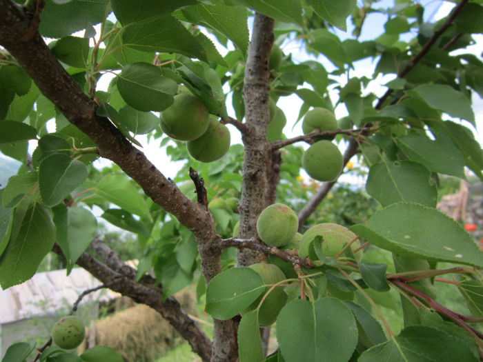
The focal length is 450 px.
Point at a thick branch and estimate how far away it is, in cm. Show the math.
Position in the image: (254, 131)
Endpoints: (248, 263), (263, 15)
Span in pixels = sqrt((263 - 248)**2 + (263 - 15)**2) = 248 px
Real span ~ 24.0 cm
Distance = focal length * real span / span in pixels = 450 * 24.0 / 248 = 43.5 cm
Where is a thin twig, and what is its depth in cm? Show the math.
Position in the image: (317, 134)
Endpoints: (270, 145), (371, 127)
Span in pixels = sqrt((371 - 270)**2 + (145 - 127)**2) = 103 px
Real span ~ 10.5 cm
Distance = focal length * real span / span in pixels = 450 * 10.5 / 103 = 45.9 cm
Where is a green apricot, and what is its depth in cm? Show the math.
Position in the image: (273, 296)
Endpoints: (267, 326), (270, 264)
Span in pixels = sqrt((270 - 267)**2 + (326 - 264)**2) = 62 px
Real span ~ 4.7 cm
Distance = focal length * real span / span in pixels = 450 * 4.7 / 62 = 34.1 cm
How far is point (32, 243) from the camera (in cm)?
33.0
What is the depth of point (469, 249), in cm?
24.5
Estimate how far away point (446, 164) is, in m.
0.426
